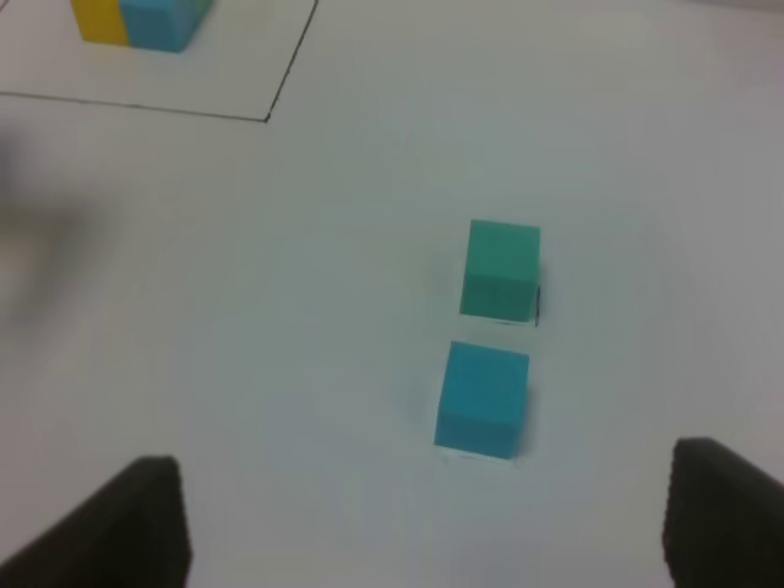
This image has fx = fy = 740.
Prompt: What is the Euclidean distance between the teal block at column 500, row 270 and the template at column 135, row 18? Report lengths in meters.
Response: 0.357

Prompt: For the teal block at column 500, row 270, is its width over 0.02 m?
Response: Yes.

Prompt: I'm about to grab the blue block at column 482, row 398. How wide is it? Report lengths in meters.
Response: 0.041

Prompt: From the camera, how far is the teal block at column 500, row 270? Report lengths in meters.
Response: 0.408

